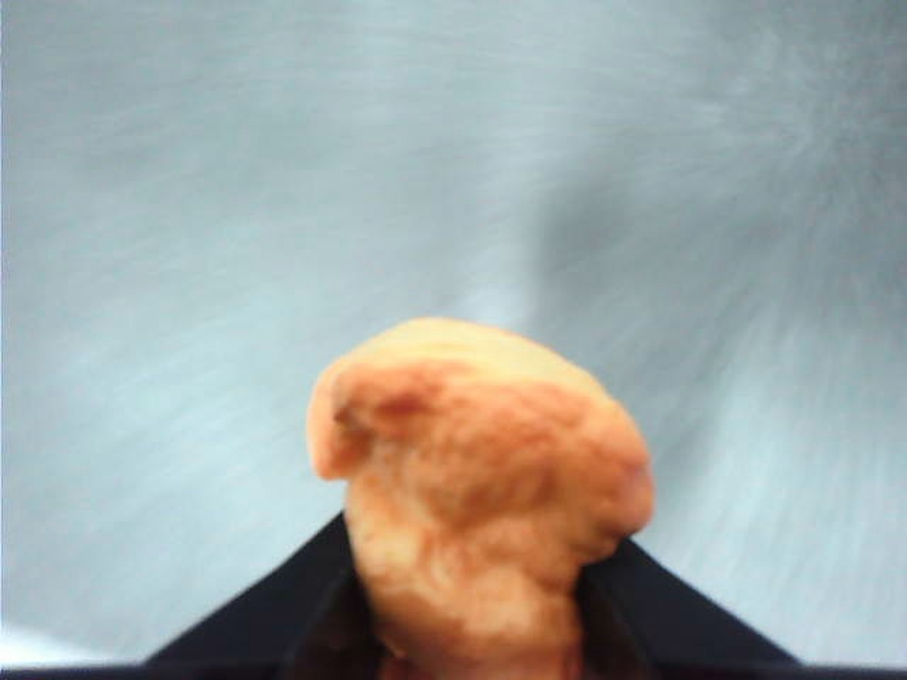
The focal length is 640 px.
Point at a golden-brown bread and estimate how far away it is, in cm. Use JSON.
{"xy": [483, 496], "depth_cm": 7.9}
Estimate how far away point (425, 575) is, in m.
0.077
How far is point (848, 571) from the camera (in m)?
0.177
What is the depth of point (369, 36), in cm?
17.9
